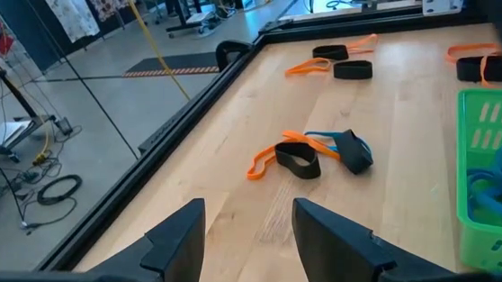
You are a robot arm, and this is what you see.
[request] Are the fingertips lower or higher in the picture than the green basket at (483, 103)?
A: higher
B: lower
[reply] B
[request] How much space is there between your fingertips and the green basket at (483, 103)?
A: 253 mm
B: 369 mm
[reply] A
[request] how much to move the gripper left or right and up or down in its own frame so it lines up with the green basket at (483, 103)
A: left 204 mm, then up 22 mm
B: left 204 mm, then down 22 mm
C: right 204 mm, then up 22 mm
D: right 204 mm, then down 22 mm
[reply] C
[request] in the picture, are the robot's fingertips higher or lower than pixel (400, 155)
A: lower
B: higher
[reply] A
